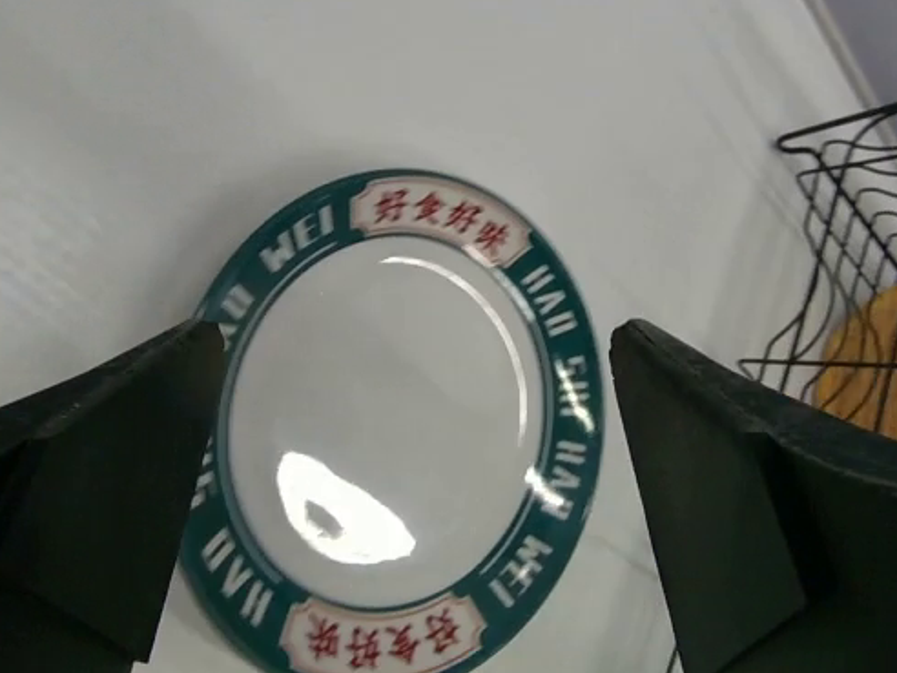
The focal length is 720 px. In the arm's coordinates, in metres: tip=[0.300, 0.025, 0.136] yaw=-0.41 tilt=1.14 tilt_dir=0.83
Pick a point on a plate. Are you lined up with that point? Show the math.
Plate: at (396, 484)
Where the gripper would land if lowered vertically: (220, 342)
Gap right in the image ≈ 0.073 m
Gap up in the image ≈ -0.057 m
Image right, in the arm's axes = (cos(yaw), sin(yaw)) = (cos(-0.41), sin(-0.41)) = (0.917, -0.399)
Image up, in the arm's axes = (-sin(yaw), cos(yaw)) = (0.399, 0.917)
Move = gap right × image right + gap up × image up = 0.073 × (0.917, -0.399) + (-0.057) × (0.399, 0.917) = (0.044, -0.081) m
New position = tip + move = (0.300, 0.025) + (0.044, -0.081) = (0.344, -0.056) m
Distance to move = √(0.044² + (-0.081)²) = 0.092 m
Lined up (within 0.02 m)? 0.092 ≥ 0.02, so no
